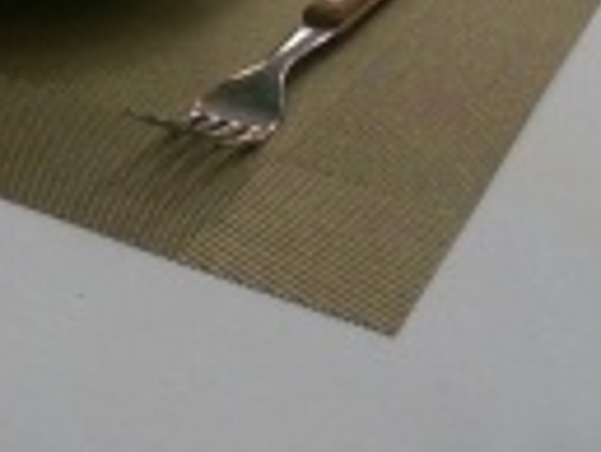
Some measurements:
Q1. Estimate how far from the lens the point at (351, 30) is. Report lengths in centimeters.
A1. 33.9

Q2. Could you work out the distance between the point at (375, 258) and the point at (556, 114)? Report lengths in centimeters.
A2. 9.8

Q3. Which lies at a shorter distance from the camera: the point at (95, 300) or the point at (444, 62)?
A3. point at (95, 300)

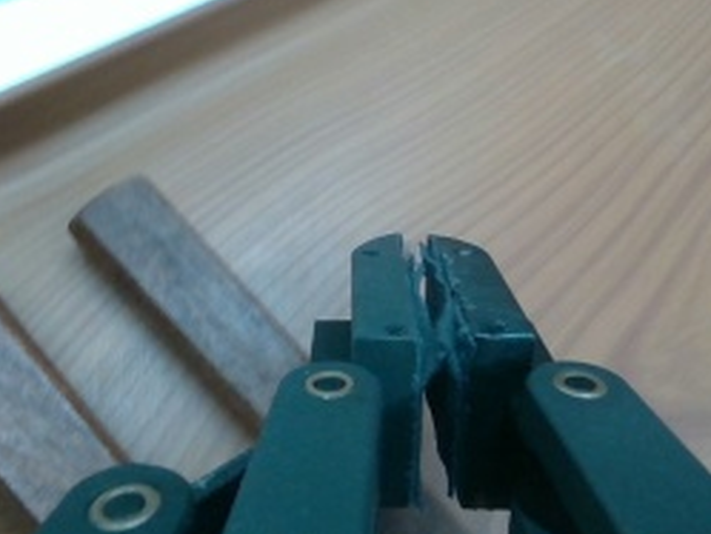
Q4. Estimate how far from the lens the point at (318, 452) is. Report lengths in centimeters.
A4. 6.0

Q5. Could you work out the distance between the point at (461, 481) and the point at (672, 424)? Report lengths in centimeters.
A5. 7.1

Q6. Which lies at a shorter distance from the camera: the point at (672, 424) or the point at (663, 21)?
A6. point at (672, 424)

